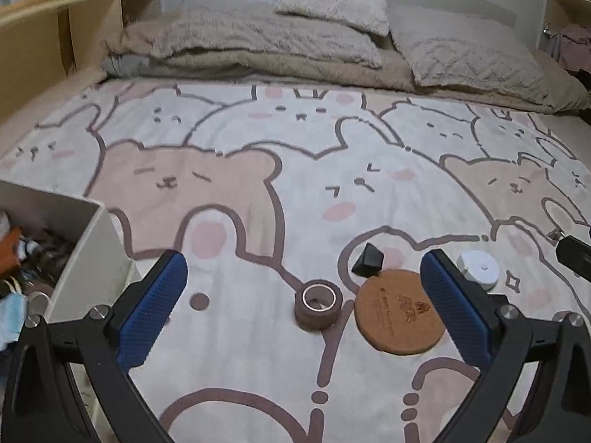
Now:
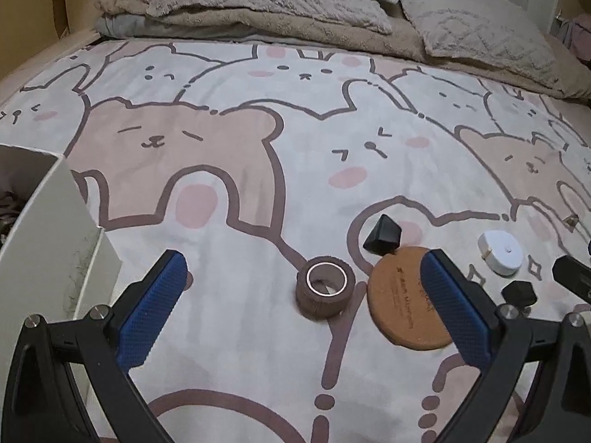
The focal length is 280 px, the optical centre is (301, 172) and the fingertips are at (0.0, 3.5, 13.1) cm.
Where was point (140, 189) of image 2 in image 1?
[159, 225]
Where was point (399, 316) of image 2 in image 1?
[382, 327]
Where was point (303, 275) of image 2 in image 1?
[299, 295]
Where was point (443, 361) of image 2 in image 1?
[422, 364]
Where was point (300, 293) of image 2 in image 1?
[298, 310]
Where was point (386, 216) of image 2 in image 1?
[370, 245]
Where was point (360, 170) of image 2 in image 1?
[350, 204]
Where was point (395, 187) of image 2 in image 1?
[381, 217]
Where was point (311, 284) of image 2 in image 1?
[307, 302]
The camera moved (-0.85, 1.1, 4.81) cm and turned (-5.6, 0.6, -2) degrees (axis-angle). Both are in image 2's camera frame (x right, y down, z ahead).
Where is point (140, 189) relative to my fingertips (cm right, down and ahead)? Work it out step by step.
Match in image 1: (159, 225)
Lens distortion: too large to triangulate
Depth by eye ≈ 26.2 cm
Right of the camera ≈ -17.1 cm
Down from the camera ≈ 1.8 cm
Offset = (right, down, depth) - fingertips = (-17.1, 1.8, 26.2) - (0.0, 3.5, 13.1) = (-17.1, -1.7, 13.1) cm
Between the fingers? no
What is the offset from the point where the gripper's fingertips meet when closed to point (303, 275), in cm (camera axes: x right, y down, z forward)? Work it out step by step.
Match in image 1: (299, 295)
Lens distortion: too large to triangulate
Depth by eye ≈ 19.2 cm
Right of the camera ≈ 0.1 cm
Down from the camera ≈ 7.4 cm
Offset = (right, down, depth) - fingertips = (0.1, 7.4, 19.2) - (0.0, 3.5, 13.1) = (0.1, 3.9, 6.1) cm
Between the fingers? no
